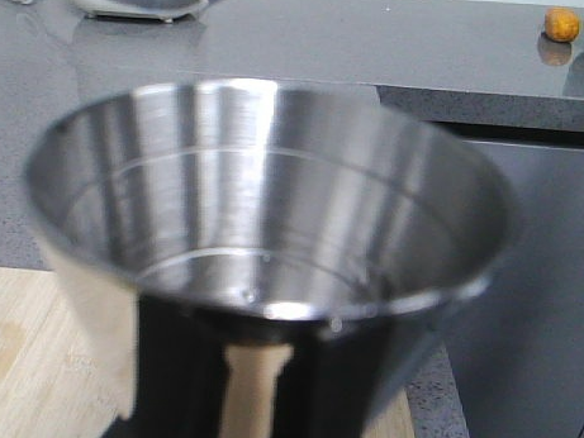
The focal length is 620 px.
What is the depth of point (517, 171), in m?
0.785
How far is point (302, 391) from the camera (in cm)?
6.0
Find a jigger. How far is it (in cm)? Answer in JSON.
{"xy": [289, 238], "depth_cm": 12.8}
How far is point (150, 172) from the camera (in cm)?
11.4
